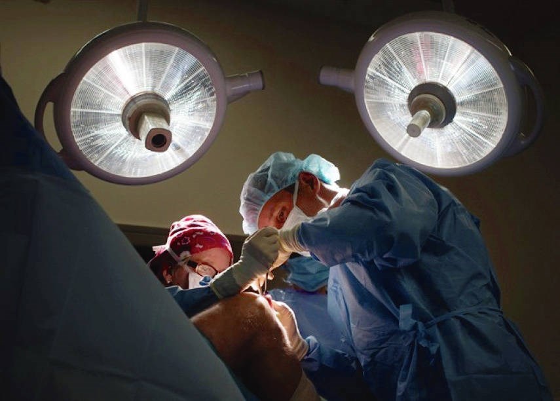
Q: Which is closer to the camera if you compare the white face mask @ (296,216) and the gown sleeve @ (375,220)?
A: The gown sleeve
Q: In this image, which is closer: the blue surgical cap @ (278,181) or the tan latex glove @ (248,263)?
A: The tan latex glove
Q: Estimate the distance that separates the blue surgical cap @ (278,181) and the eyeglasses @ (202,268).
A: 0.39m
